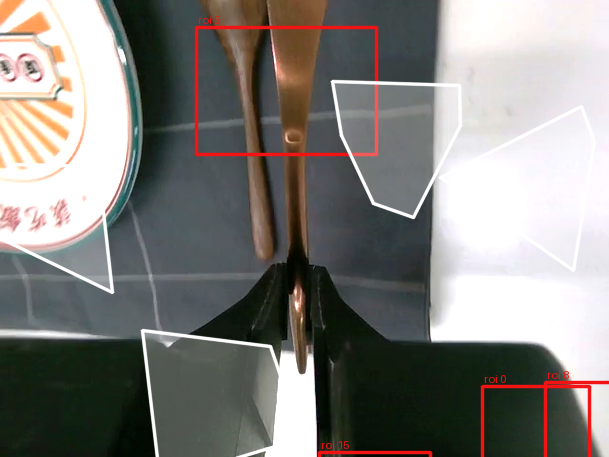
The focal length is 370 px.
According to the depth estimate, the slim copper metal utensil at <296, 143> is 4 inches from the camera.
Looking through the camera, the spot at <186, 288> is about 9 inches away.
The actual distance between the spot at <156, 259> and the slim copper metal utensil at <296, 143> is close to 6 inches.
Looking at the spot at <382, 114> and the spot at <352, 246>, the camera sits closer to the spot at <382, 114>.
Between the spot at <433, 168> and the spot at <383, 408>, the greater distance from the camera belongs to the spot at <433, 168>.
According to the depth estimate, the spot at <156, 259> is 9 inches from the camera.
